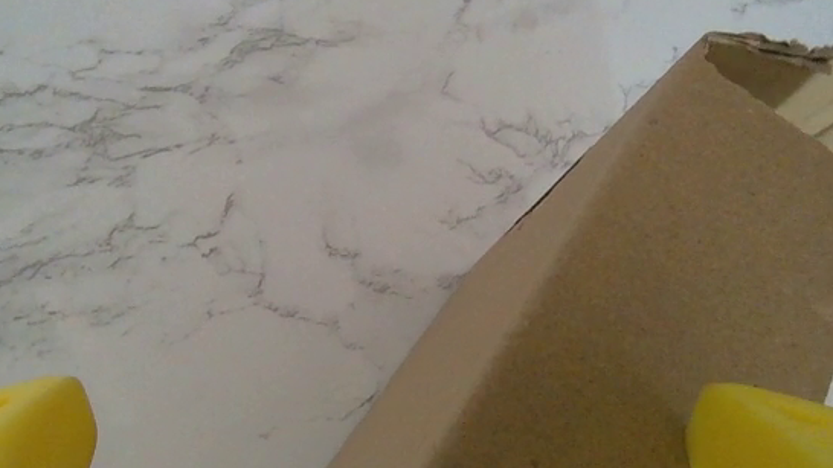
Is the cardboard seen at (701, 252) leftward or rightward of the gripper?
A. left
B. right
B
how far is the cardboard seen at (701, 252) in front of gripper along the direction its pointing
A. 0.7 centimeters
B. 4.6 centimeters
C. 2.4 centimeters
D. 1.3 centimeters
C
For the cardboard seen at (701, 252), give the up-or-down offset from the gripper's boresight in the wrist image. [cm]
up: 1.6 centimeters
